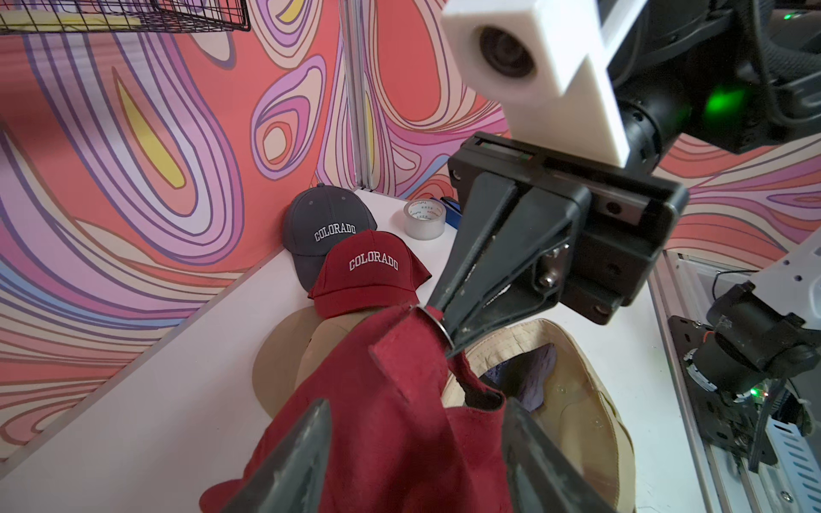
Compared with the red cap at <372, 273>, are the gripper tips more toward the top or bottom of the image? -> The gripper tips are closer to the bottom edge than the red cap at <372, 273>.
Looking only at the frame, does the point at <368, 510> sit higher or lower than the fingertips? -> In the frame, the point at <368, 510> appears lower than the fingertips.
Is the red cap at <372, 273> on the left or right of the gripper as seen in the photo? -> The red cap at <372, 273>? left.
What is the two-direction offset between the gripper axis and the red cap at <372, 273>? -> It's 6.1 cm left and 13.9 cm down.
